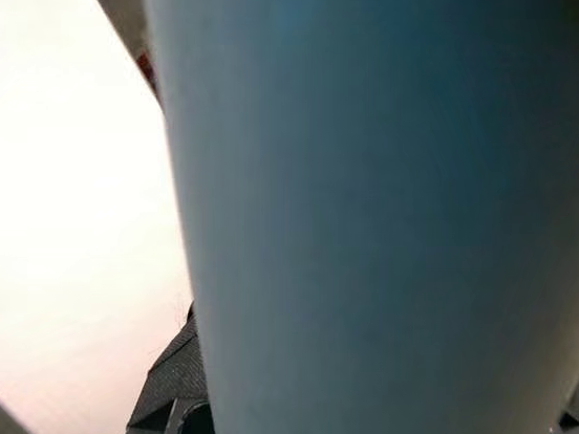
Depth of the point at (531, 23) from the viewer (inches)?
1.4 inches.

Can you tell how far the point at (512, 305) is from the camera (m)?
Roughly 0.047 meters.

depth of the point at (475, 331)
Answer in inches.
That's 1.9 inches.

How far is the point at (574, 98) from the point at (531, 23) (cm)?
It's about 0.8 centimeters.

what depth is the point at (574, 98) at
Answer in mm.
Somewhere near 39 millimeters.

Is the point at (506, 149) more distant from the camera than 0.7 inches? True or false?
True.

